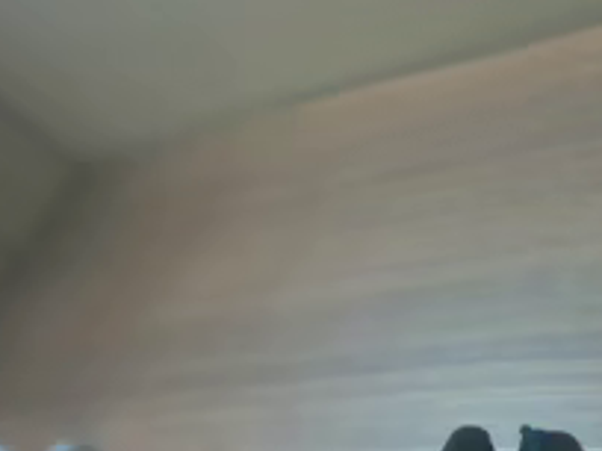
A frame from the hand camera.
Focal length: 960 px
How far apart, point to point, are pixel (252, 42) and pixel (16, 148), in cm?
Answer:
about 33.7 cm
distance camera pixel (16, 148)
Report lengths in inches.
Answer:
about 39.1 in
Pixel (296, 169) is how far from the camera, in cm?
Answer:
about 73.9 cm
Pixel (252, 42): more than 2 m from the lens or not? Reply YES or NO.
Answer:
NO
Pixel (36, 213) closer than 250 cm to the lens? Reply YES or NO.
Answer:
YES
